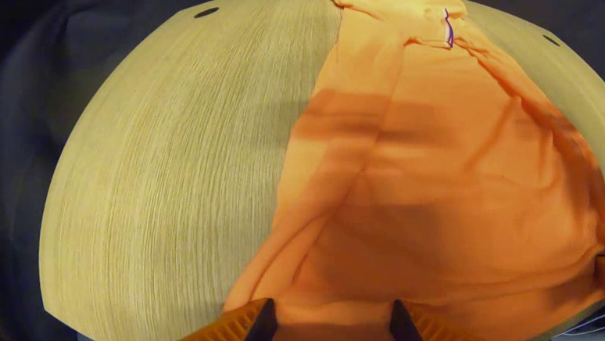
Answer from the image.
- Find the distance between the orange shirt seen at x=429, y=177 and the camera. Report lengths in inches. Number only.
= 6.4
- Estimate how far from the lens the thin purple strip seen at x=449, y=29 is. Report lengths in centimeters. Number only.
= 25.5
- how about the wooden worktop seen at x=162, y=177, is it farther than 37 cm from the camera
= nope
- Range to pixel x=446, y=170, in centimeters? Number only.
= 16.2
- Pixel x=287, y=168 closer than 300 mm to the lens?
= yep
